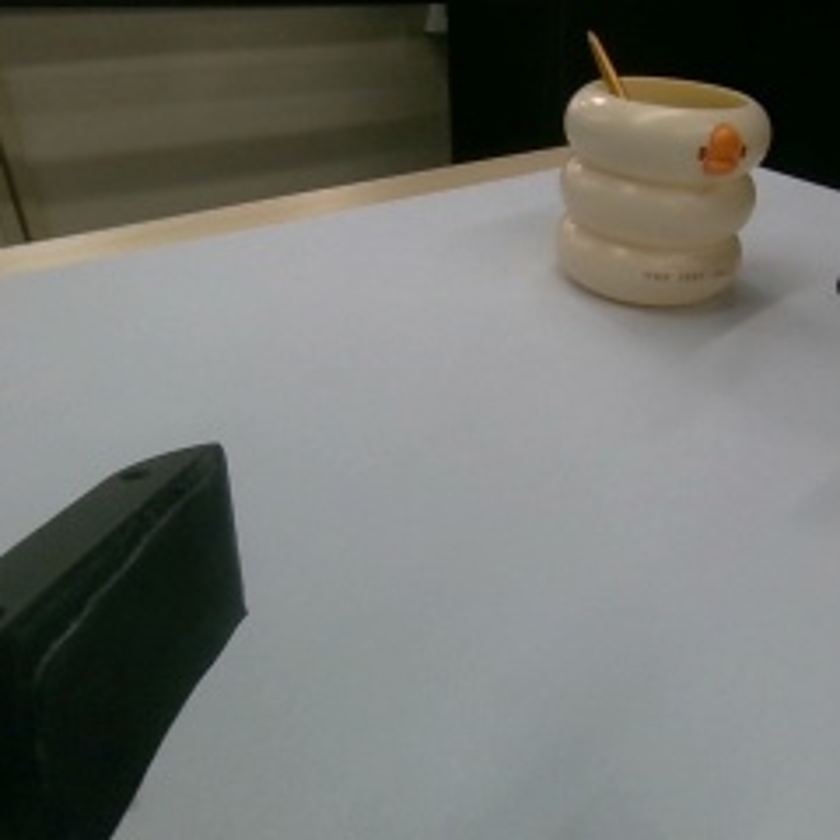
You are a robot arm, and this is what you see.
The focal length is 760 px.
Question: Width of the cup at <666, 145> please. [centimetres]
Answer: 9.6 centimetres

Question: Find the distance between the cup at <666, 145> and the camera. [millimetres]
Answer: 343 millimetres

